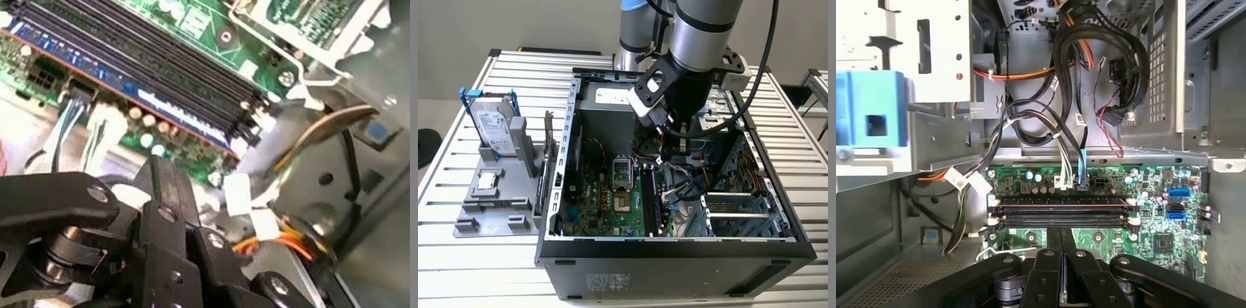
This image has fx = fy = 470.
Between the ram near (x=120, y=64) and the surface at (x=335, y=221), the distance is 18.9 centimetres.
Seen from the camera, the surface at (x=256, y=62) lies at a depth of 26.8 centimetres.
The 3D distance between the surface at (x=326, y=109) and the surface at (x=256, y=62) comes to 5.2 centimetres.
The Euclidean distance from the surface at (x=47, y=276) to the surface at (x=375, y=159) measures 26.5 centimetres.
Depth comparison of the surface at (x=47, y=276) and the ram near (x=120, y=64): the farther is the ram near (x=120, y=64).
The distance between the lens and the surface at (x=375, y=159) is 32.0 centimetres.
